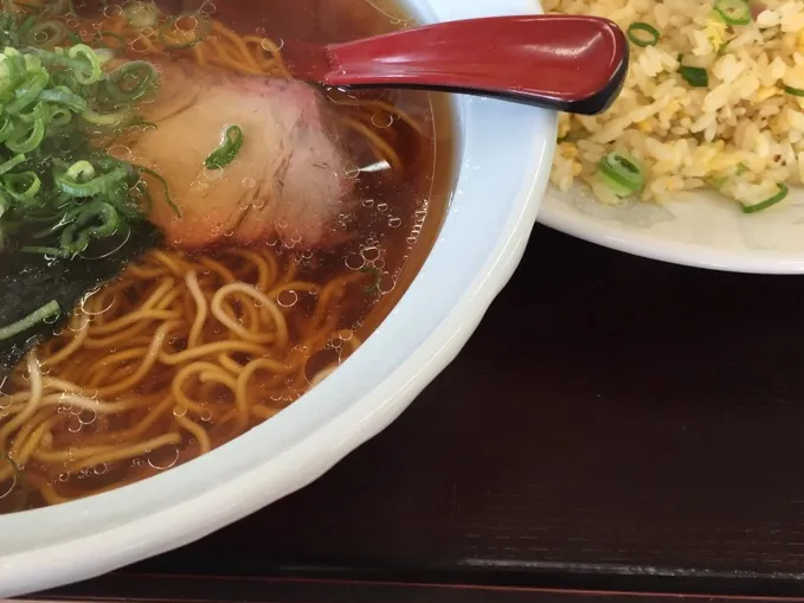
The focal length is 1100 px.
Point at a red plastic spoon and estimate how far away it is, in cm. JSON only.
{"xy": [483, 61], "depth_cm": 23.2}
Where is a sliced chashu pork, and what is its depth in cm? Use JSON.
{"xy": [262, 168], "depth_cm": 28.3}
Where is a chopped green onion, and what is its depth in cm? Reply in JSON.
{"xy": [20, 324], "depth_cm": 24.6}
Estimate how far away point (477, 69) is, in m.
0.232
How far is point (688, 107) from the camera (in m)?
0.305
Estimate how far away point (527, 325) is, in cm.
27.3
